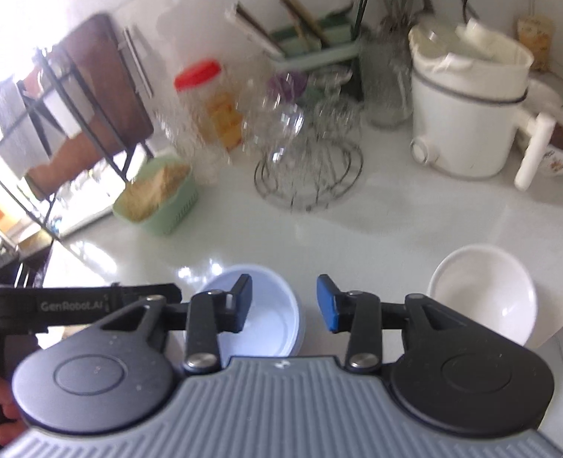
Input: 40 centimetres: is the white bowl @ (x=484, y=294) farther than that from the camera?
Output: Nope
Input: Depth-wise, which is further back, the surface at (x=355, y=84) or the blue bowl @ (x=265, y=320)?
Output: surface at (x=355, y=84)
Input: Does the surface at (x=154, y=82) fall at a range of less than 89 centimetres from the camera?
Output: Yep
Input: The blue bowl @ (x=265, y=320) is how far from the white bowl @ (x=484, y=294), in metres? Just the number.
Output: 0.244
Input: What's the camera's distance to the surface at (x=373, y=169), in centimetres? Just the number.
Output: 38.1
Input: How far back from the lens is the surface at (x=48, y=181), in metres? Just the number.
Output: 0.471
